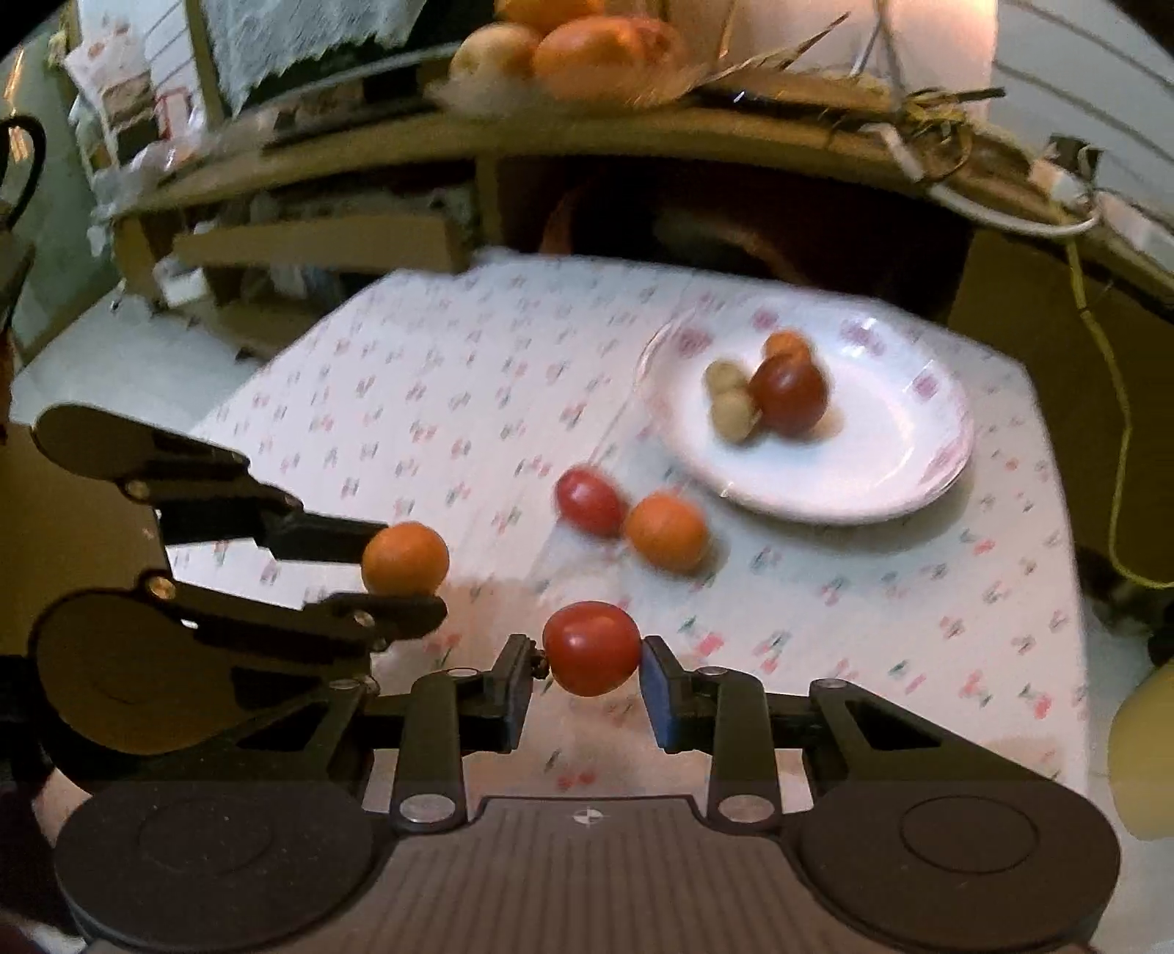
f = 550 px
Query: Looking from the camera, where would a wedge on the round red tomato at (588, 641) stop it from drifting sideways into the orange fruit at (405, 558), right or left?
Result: left
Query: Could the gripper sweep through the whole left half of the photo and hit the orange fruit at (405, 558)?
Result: yes
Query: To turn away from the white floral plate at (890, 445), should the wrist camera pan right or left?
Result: left
